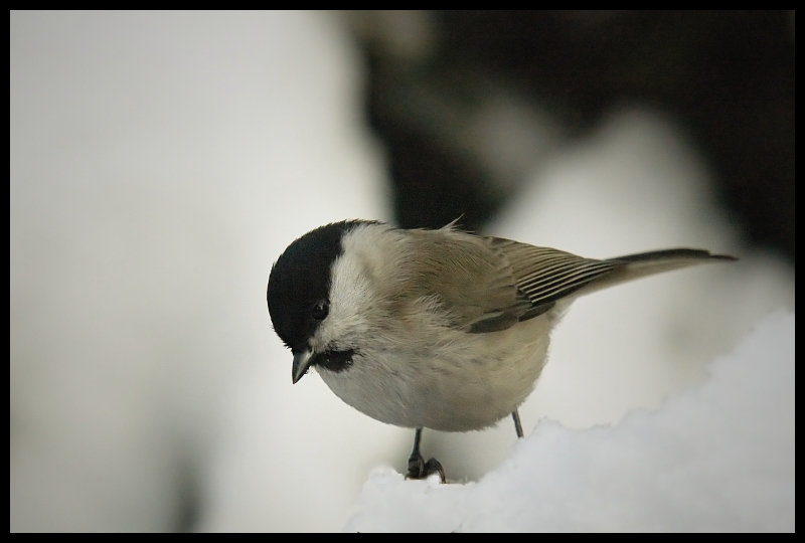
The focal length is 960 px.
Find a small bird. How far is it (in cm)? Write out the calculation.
Pixel: (436, 317)
Edges: (275, 329), (730, 256)
Apparent span = √((730 − 275)² + (329 − 256)²) = 461 px
True span ≈ 11.2 cm
Distance = focal length × true span / apparent span = 960 × 11.2 / 461 = 23.3 cm
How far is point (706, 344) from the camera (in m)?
0.291
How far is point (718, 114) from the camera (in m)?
0.280
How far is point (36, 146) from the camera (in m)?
0.263
